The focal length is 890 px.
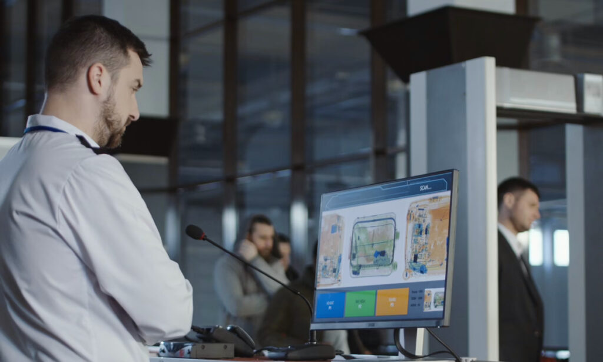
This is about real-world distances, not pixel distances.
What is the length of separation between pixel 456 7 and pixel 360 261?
5.78ft

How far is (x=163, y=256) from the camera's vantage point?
5.49 ft

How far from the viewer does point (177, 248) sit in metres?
9.47

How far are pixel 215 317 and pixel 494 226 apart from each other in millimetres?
6453

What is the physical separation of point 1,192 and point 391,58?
2.49 meters

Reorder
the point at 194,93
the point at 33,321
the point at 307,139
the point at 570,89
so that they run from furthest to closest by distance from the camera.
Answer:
the point at 194,93 > the point at 307,139 > the point at 570,89 > the point at 33,321

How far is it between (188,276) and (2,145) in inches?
274

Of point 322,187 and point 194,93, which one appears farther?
point 194,93

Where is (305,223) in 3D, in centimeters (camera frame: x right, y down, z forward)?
(3, 35, 739)

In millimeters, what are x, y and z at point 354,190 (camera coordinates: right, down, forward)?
(140, 25, 2357)

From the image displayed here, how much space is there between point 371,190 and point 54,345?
979mm

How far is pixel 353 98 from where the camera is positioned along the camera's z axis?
6844 mm

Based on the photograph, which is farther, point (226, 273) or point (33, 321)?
point (226, 273)

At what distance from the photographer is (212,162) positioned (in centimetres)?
879

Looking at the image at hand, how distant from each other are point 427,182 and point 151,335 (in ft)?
2.67

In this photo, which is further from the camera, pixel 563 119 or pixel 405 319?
pixel 563 119

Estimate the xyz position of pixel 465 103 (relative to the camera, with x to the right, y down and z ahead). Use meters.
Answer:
(0.51, -0.24, 2.73)

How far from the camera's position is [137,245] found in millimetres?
1630

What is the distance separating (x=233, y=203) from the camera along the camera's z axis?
8422 mm

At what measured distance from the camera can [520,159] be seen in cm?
554

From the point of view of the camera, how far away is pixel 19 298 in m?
1.63

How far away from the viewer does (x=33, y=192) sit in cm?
164

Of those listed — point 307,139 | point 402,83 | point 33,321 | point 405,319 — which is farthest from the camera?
point 307,139
